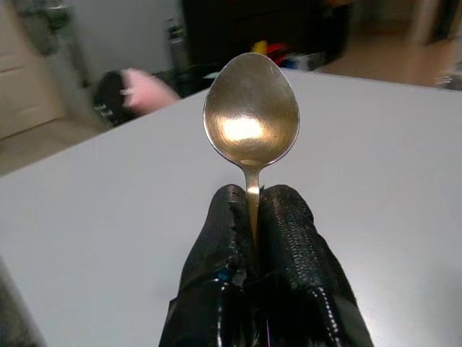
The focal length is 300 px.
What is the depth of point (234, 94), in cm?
12.4
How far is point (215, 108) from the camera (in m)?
0.124
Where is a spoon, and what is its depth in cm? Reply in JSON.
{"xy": [251, 111], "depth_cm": 12.3}
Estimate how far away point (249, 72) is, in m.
0.125
